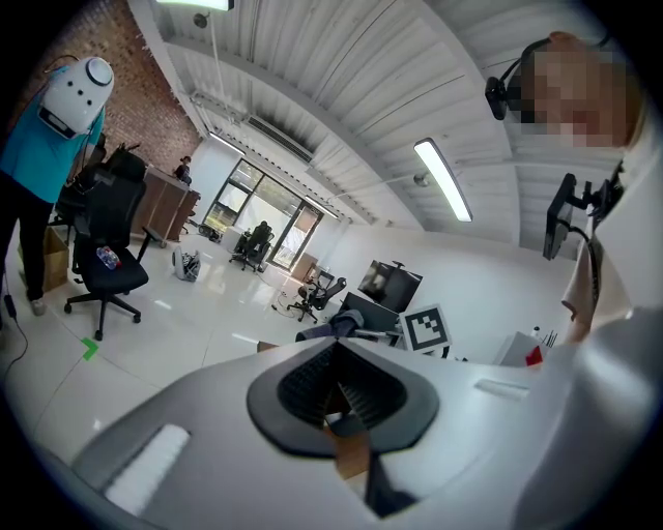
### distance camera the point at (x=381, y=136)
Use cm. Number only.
165.8

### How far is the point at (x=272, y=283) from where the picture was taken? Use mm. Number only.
3690

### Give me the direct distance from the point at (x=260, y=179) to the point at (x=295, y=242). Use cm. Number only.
253.2

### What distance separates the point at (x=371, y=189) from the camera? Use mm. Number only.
3079

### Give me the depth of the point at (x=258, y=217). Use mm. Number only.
4935

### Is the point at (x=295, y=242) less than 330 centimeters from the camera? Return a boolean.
false

